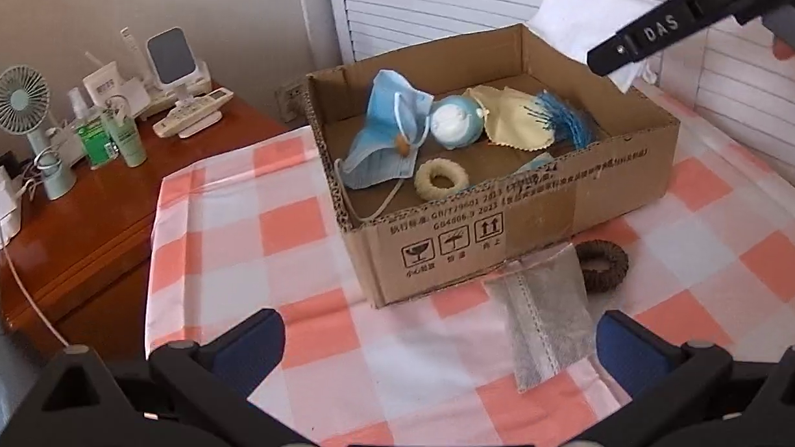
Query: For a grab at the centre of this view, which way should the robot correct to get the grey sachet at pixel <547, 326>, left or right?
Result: right
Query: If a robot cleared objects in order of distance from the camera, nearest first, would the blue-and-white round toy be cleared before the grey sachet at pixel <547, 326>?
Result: no
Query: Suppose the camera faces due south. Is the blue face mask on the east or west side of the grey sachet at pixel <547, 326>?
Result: east
